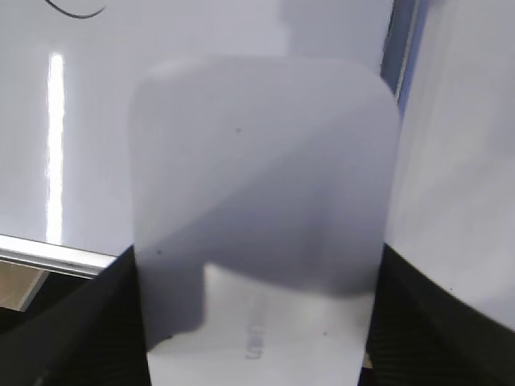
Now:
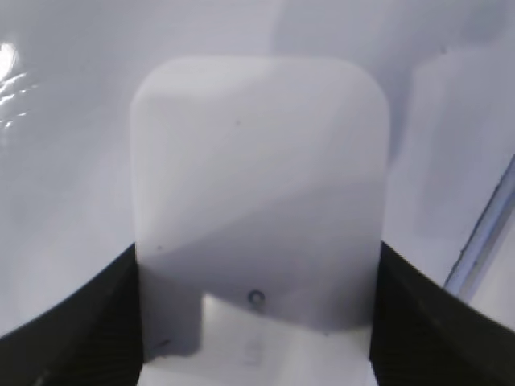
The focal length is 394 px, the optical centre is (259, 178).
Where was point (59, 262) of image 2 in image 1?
[28, 50]
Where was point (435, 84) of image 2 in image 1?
out of view
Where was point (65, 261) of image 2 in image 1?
[33, 47]
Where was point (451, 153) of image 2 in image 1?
out of view
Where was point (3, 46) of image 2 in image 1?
out of view
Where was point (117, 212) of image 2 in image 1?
out of view
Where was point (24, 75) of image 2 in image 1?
out of view
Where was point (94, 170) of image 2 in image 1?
out of view
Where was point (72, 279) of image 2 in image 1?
[44, 64]
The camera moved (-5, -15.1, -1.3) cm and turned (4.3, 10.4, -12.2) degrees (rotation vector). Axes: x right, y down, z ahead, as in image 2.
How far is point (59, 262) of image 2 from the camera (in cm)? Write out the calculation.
Same point in image 1: (28, 50)
Lens distortion: small
With the camera's turn undone = (28, 50) rotated by (-4.3, -10.4, 12.2) degrees = (-37, 10)
Disparity in y = 10 - 262 = -252 px
Pixels from centre = 10 - 178 = -168 px
Depth = (focal length * move down - pixels from centre * move ahead) / disparity = (394 * (-15.1) - (-168) * (-1.3)) / (-252) = (-5949.4 - 218.4) / (-252) = -6167.8 / (-252) = 24.5 cm
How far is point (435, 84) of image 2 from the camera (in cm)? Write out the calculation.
Same point in image 1: out of view, so can't triangulate
Depth ~ 23.1 cm
